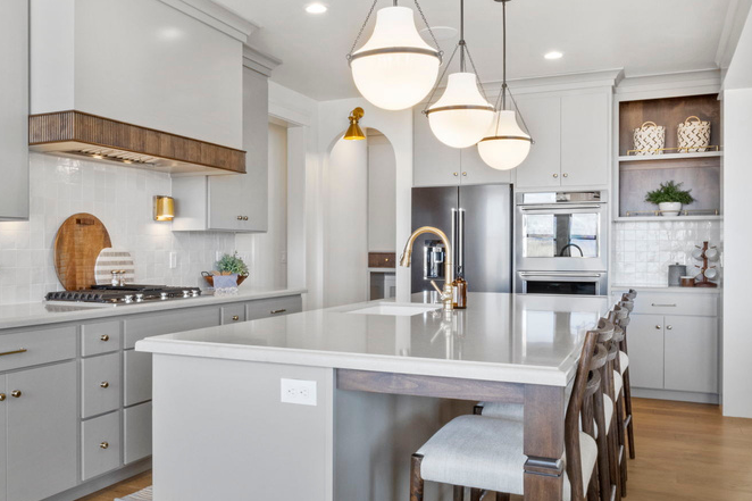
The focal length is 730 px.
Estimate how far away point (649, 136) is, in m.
5.79
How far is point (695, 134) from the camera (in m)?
5.66
